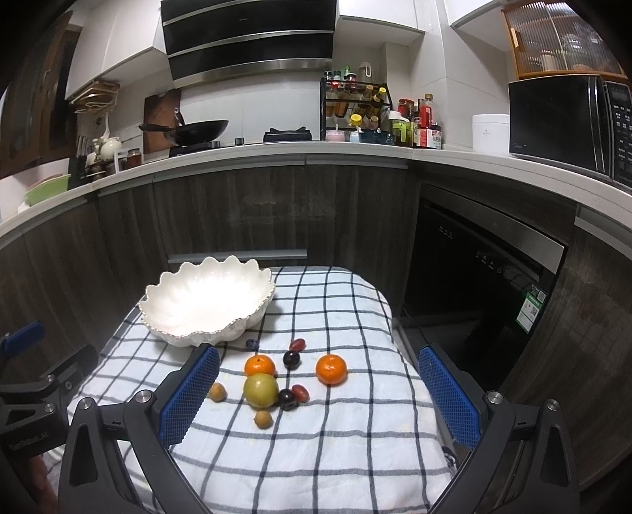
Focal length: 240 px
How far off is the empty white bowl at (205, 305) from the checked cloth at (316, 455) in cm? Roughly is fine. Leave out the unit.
39
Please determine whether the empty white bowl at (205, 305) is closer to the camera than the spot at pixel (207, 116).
Yes.
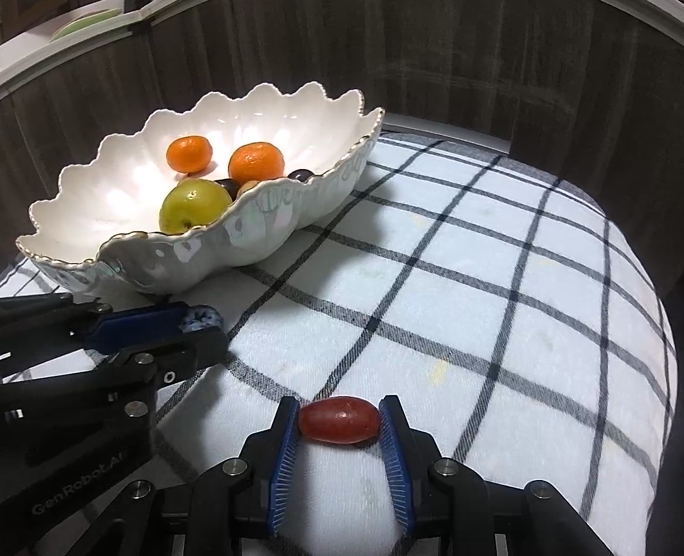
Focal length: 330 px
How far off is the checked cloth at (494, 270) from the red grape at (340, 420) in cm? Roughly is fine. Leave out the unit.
13
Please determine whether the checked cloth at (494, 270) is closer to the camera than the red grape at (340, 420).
No.
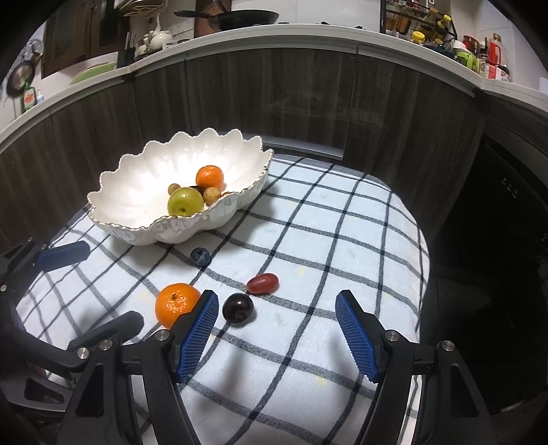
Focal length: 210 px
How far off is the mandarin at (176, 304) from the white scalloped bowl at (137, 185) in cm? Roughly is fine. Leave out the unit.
27
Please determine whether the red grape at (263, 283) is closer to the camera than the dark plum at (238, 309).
No.
